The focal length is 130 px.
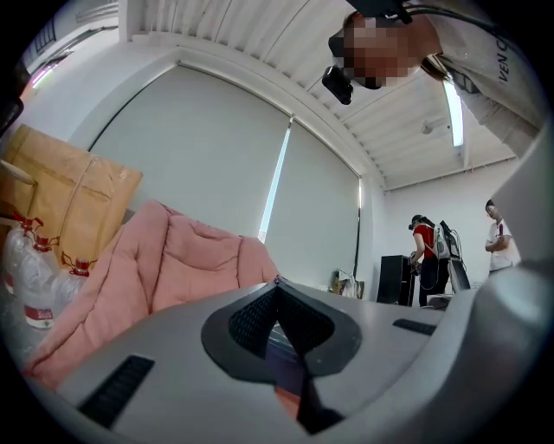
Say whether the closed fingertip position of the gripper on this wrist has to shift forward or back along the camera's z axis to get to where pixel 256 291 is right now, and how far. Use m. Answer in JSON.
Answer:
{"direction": "back", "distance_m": 0.021}

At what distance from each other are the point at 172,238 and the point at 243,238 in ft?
1.20

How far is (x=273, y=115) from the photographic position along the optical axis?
52.03 inches

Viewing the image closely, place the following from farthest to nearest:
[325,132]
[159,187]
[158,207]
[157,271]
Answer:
[325,132] → [159,187] → [158,207] → [157,271]

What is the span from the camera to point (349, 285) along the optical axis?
1.36 metres

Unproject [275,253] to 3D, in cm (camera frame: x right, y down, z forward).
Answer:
(0.9, 28.2, 106.3)

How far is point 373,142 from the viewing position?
1730 millimetres

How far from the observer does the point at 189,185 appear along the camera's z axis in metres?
0.80

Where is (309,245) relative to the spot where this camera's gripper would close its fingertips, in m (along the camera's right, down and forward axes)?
(0.341, 0.208, 1.159)

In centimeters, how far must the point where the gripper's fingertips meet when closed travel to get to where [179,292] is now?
44.4

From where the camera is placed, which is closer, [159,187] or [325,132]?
[159,187]

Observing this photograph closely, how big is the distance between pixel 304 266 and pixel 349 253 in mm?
898

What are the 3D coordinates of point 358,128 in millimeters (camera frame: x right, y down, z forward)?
(1332, -1440, 1609)

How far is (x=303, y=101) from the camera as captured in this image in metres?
1.33

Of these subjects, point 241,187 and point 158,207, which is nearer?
point 158,207

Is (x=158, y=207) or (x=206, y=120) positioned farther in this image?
(x=206, y=120)

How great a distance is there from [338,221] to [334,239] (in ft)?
0.84

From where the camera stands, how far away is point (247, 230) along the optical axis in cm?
97.4

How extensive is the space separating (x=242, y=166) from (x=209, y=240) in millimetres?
738

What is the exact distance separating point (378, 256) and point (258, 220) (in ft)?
6.89

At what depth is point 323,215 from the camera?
4.746 ft

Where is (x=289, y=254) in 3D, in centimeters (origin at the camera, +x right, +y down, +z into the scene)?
(13.3, 30.8, 113.0)

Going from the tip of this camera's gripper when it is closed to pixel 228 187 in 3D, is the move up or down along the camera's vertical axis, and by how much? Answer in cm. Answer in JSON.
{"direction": "up", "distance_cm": 29.6}

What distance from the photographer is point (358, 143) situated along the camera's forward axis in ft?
6.04

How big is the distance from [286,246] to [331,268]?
70.2 centimetres

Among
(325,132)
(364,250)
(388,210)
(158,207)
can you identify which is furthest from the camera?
(388,210)

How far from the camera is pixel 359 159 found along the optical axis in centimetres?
192.0
